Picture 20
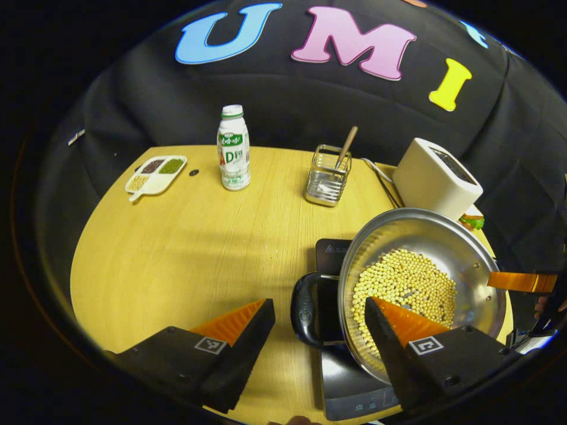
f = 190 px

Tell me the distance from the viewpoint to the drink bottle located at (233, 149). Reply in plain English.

It's 32.8cm away.

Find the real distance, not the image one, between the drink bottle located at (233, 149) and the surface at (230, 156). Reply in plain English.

It's about 1.6cm.

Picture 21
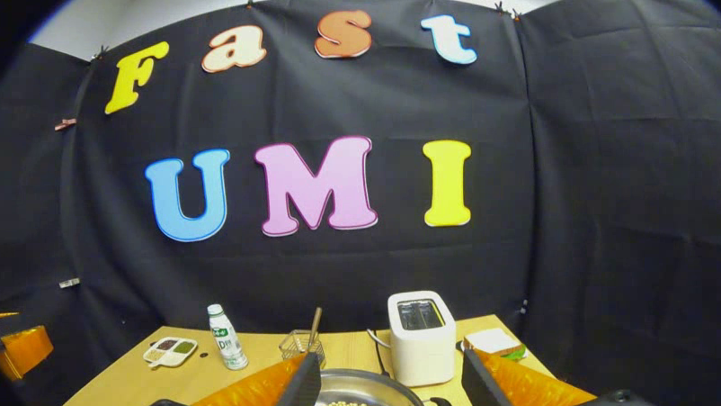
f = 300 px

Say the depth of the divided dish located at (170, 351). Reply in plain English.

The divided dish located at (170, 351) sits about 62.8cm away.

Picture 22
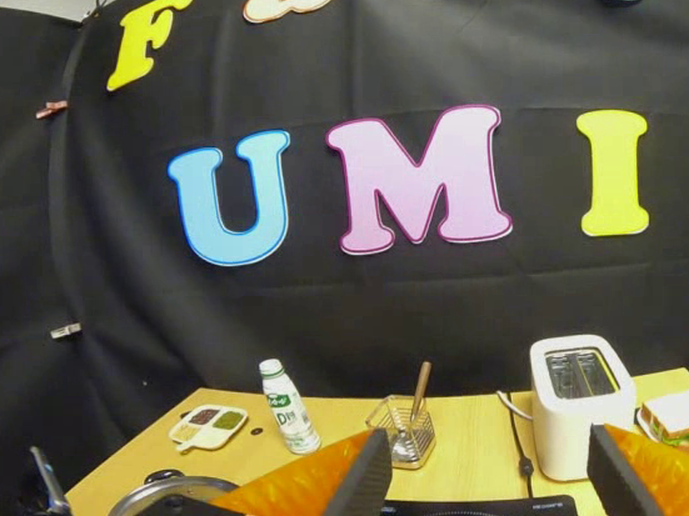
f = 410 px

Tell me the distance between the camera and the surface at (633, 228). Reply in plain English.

I'd estimate 73.3cm.

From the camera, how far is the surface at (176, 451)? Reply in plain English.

72.1cm, roughly.

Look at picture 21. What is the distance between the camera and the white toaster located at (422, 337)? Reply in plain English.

It's about 47.6cm away.

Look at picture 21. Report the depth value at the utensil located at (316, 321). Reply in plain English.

That's 65.3cm.

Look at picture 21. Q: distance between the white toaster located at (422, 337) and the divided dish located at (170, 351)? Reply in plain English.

Just about 75.2cm.

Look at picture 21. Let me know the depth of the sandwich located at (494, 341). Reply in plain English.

It's roughly 54.1cm from the lens.

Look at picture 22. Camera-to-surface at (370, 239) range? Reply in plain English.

The surface at (370, 239) sits about 89.4cm away.

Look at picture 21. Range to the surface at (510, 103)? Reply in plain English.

Maybe 99.8cm.

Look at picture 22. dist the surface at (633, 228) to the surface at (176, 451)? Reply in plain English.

That's roughly 116.5cm.

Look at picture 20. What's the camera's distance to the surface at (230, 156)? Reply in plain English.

The depth is 33.7cm.

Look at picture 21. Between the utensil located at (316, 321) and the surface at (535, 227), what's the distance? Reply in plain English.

The distance is about 92.6cm.

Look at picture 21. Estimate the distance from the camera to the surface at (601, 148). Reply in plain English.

Its depth is about 72.9cm.

